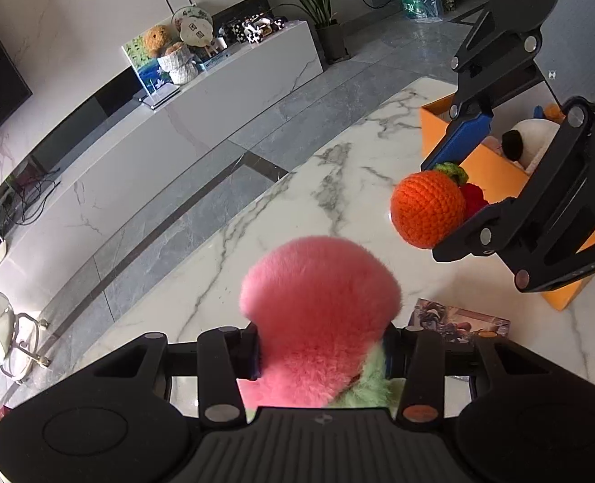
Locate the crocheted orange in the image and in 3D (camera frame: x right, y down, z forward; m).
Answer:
(427, 208), at (0.061, -0.015, 0.151)

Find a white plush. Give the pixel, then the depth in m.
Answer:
(531,142), 0.282 m

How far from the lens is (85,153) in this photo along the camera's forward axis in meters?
1.255

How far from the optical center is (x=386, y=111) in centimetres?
49.9

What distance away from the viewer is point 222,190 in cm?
122.3

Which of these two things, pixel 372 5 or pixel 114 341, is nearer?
pixel 114 341

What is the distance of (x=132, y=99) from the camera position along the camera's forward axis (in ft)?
4.426

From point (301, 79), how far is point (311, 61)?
0.367 feet

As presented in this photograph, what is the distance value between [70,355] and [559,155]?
1377 millimetres

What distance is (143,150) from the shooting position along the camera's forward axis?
4.057ft

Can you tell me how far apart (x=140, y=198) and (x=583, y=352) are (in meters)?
1.479

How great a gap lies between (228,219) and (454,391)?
96.8 cm

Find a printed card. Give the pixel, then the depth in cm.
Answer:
(461, 326), 24.6 cm

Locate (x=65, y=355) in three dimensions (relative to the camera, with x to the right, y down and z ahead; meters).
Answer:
(-0.882, 0.429, 1.003)

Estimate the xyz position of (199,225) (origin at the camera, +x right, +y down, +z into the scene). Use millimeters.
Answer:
(-340, -53, 1143)

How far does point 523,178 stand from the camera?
20.6 centimetres

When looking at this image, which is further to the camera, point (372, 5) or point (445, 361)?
point (372, 5)

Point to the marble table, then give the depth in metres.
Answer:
[330, 213], 0.403 metres

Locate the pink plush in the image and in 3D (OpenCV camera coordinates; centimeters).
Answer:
(321, 308), at (0.7, 2.1, 10.7)

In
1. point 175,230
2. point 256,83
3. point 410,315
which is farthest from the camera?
point 256,83

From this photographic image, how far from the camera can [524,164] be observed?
0.294m

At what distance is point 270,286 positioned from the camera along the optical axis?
11.5 cm
